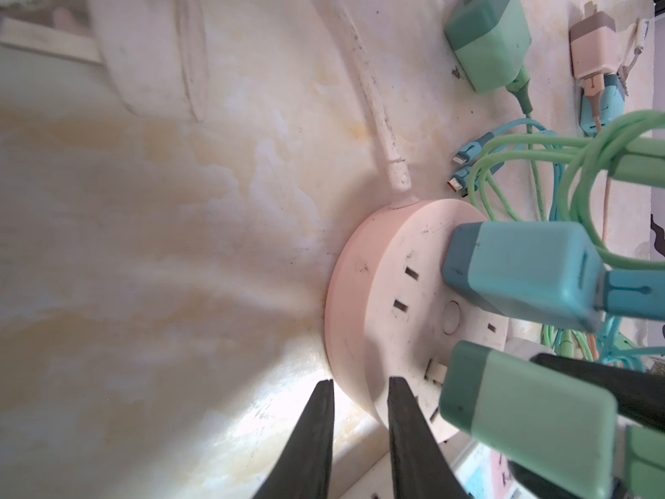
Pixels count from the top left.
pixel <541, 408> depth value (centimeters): 7
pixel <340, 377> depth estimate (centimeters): 12
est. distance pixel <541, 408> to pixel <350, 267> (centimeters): 7
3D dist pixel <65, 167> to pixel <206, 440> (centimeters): 9
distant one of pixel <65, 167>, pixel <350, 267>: pixel <350, 267>
